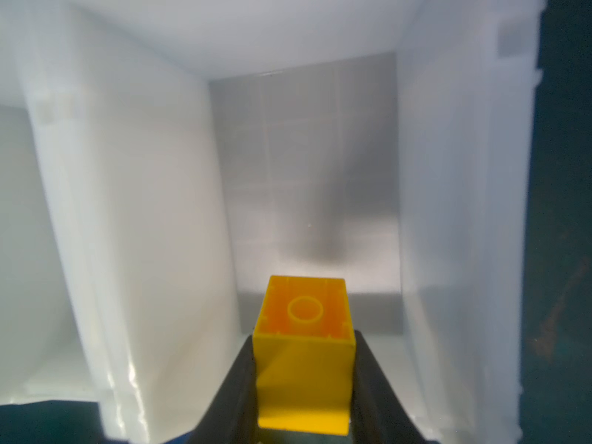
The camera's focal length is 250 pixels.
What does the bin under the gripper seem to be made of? Translucent plastic
How far apart are the point at (332, 219) and the square yellow plastic brick near (303, 369) in real space, point to point? Tell me briefly. Approximately 7.8 centimeters.
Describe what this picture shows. A gripper holds a yellow-orange toy brick over an otherwise empty, whitish bin with another bin partly visible on the left.
How far into the scene is the square yellow plastic brick near (303, 369), counting from the camera? Answer in a sentence. I'd say 8.0 centimeters.
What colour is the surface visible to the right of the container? Very dark, almost black
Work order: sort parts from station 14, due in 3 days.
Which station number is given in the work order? The work order gives station 14.
Estimate the real-world distance between the point at (372, 364) and the point at (557, 428). Answer in a sentence. They're about 16.6 centimeters apart.
How far is the point at (372, 364) from where the picture was taken? Answer in a sentence. It's about 7.6 centimeters away.
